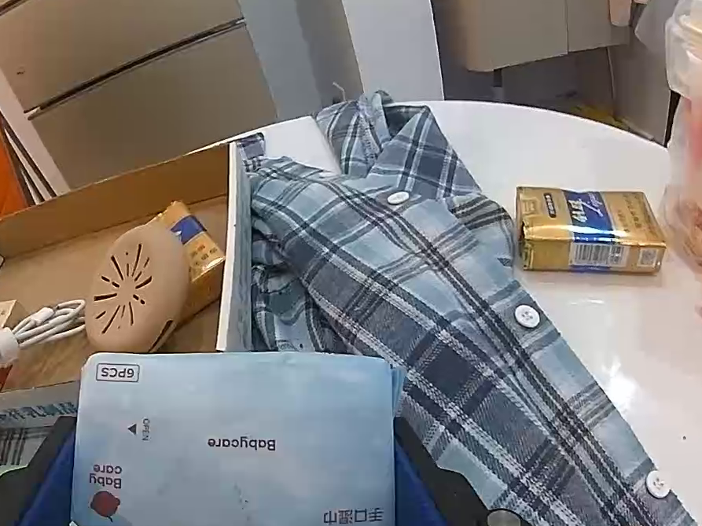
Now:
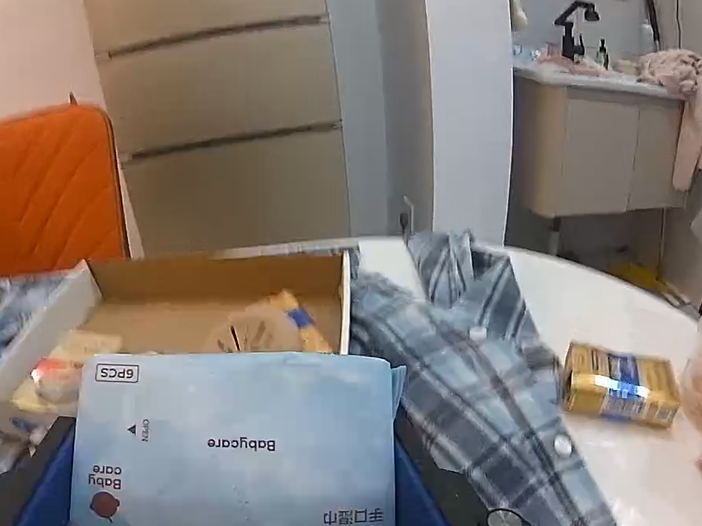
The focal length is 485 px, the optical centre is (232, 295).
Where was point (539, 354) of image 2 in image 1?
[483, 208]
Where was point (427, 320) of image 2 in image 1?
[334, 194]
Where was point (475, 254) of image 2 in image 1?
[389, 111]
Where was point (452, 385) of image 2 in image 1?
[369, 265]
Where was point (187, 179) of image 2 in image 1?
[99, 116]
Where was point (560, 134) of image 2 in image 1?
out of view
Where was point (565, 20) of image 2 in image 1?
out of view
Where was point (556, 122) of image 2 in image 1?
out of view
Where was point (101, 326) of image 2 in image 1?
out of view
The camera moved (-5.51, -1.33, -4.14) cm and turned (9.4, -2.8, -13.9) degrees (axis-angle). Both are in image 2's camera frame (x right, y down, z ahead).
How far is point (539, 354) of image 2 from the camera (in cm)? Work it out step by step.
In image 1: (483, 208)
Lens distortion: too large to triangulate
Estimated depth ≈ 26.7 cm
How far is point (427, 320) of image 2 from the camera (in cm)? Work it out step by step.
In image 1: (334, 194)
Lens distortion: too large to triangulate
Estimated depth ≈ 31.4 cm
